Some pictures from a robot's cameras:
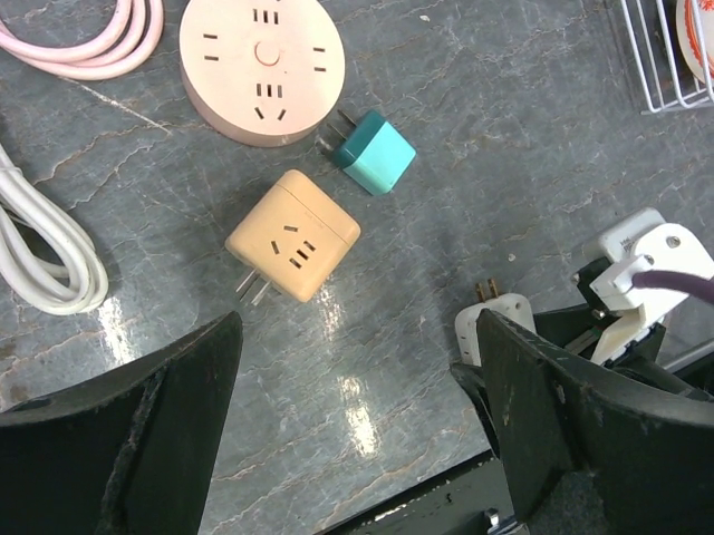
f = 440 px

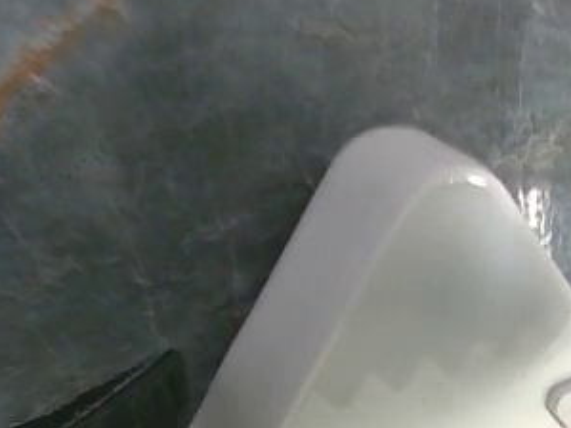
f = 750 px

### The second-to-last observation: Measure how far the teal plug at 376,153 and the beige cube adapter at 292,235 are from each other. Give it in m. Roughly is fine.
around 0.09 meters

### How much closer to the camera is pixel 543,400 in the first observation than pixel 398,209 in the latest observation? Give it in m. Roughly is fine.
0.03 meters

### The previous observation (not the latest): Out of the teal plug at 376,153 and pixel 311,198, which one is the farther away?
the teal plug at 376,153

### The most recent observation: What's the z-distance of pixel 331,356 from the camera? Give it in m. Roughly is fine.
around 0.13 meters

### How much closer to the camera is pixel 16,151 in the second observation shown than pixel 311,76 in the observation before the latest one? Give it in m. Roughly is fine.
0.12 meters

